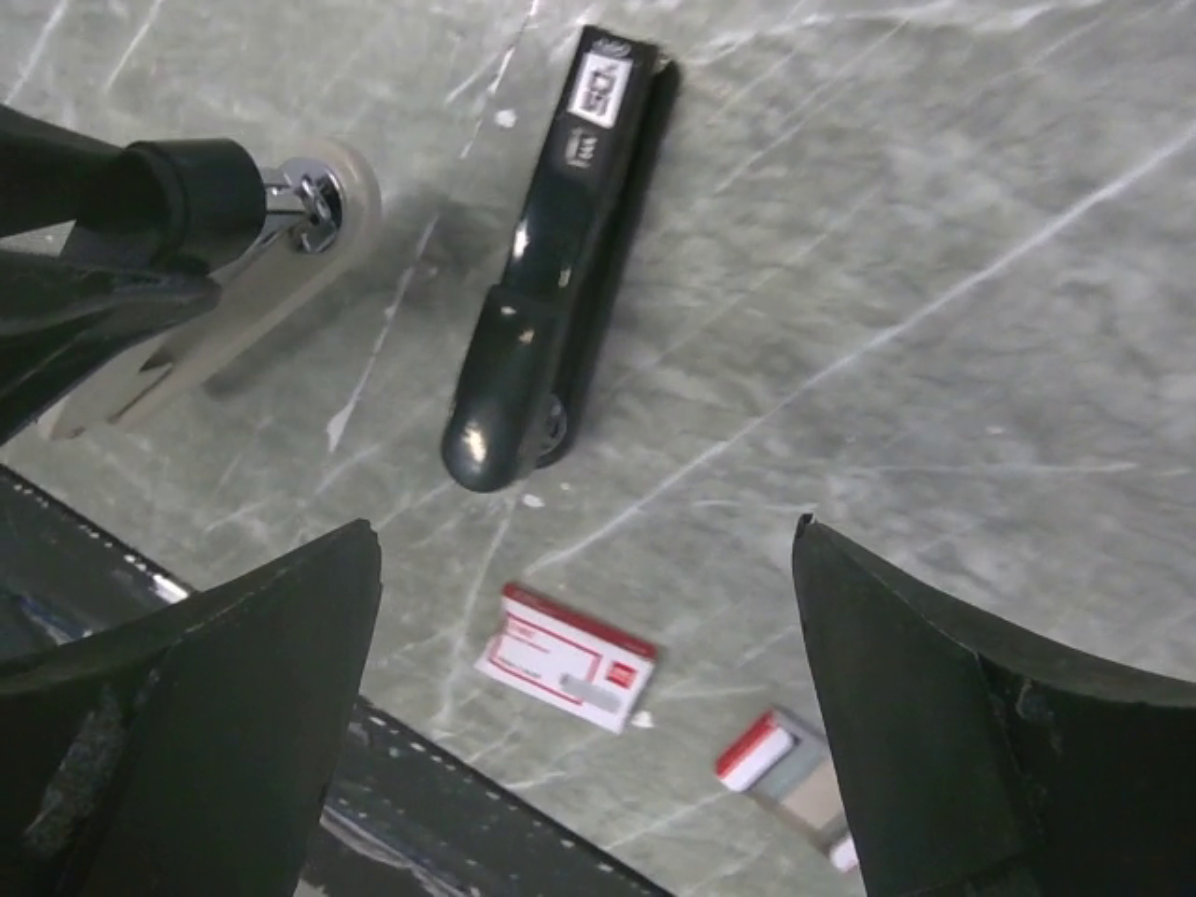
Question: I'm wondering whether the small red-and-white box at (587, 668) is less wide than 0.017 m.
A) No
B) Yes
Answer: A

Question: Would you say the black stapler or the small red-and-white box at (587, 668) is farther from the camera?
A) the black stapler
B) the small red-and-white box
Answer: B

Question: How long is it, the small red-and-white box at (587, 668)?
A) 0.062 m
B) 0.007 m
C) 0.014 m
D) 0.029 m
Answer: A

